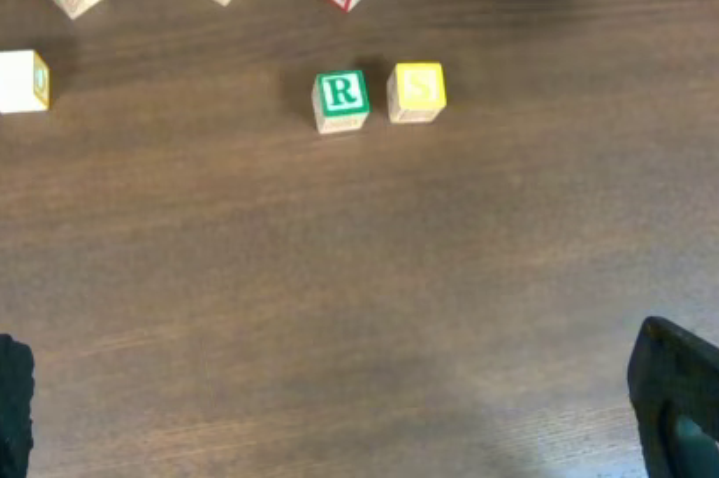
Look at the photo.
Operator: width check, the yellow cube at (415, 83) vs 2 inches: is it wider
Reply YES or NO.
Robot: NO
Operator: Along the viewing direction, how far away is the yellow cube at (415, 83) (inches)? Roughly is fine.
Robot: 14 inches
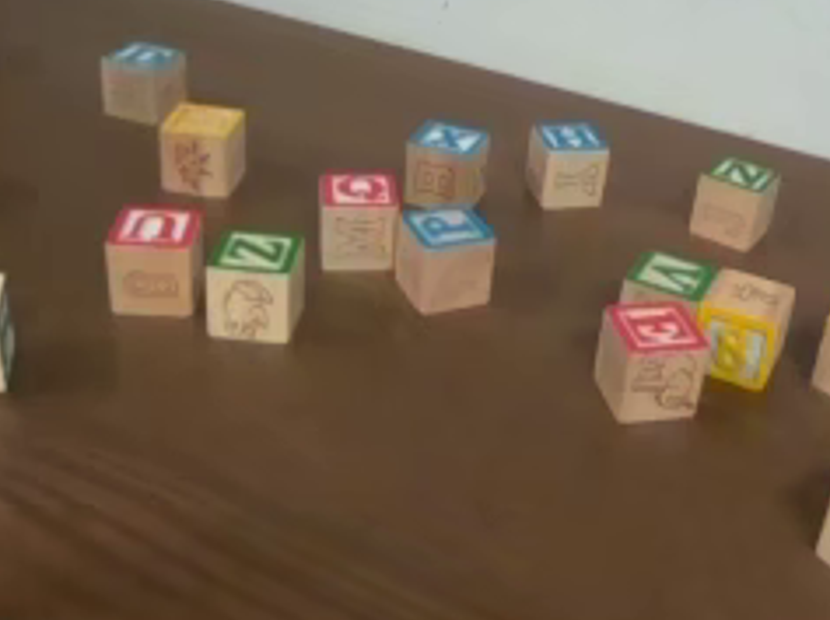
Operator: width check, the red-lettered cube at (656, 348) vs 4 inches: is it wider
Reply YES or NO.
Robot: NO
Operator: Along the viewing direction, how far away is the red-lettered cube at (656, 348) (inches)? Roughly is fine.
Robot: 15 inches
